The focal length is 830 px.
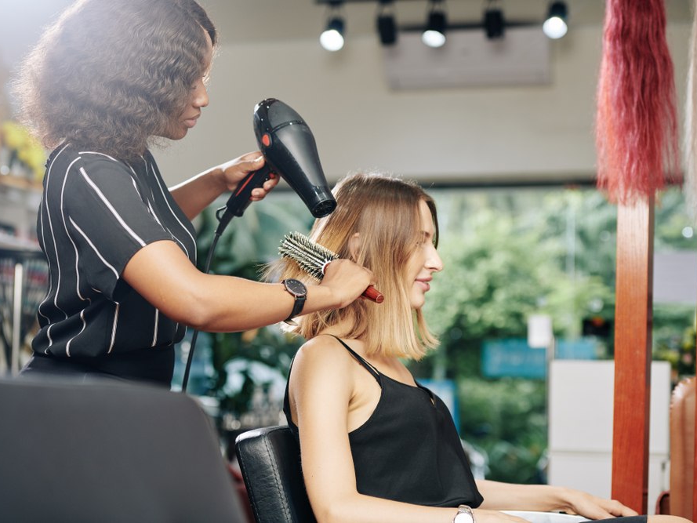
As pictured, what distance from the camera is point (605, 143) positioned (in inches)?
63.9

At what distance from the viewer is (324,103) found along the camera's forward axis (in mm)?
4990

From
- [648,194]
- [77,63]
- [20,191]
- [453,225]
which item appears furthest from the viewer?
[453,225]

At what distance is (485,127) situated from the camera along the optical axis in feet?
15.9

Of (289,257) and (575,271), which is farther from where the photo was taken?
(575,271)

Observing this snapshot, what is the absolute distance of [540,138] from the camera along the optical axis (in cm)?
479

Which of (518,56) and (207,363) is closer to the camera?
(518,56)

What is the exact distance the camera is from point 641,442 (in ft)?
5.03

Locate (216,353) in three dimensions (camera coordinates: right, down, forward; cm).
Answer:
(-74, 52, 467)

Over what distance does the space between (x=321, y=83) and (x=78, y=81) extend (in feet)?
12.8

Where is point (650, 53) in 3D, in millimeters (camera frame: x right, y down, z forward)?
(554, -381, 1540)

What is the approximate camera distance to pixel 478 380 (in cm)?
551

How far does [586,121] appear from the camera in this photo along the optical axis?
15.5 feet

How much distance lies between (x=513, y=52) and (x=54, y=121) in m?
3.81

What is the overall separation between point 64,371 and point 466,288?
4524 millimetres

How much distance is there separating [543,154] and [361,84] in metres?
1.15

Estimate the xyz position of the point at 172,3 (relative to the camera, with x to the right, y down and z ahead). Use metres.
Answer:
(-0.27, -0.39, 1.25)

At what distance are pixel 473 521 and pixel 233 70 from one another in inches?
173

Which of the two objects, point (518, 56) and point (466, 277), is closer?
point (518, 56)

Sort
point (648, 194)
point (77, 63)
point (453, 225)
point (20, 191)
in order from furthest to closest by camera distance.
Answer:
1. point (453, 225)
2. point (20, 191)
3. point (648, 194)
4. point (77, 63)

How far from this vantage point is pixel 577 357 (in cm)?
515

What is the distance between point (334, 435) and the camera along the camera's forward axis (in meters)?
1.19

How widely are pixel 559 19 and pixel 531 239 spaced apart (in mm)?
1632
